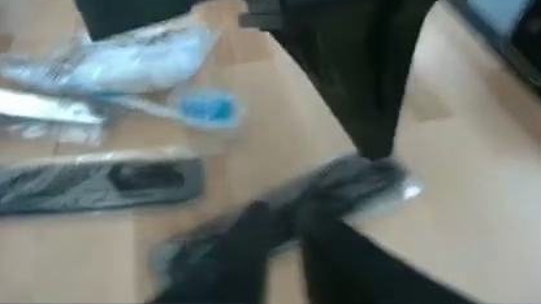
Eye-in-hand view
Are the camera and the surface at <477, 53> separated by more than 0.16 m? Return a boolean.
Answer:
True
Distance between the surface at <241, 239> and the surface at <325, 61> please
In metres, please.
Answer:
Roughly 0.091 m
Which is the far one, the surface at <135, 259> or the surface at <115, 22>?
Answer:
The surface at <135, 259>
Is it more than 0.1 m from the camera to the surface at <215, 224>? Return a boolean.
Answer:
True
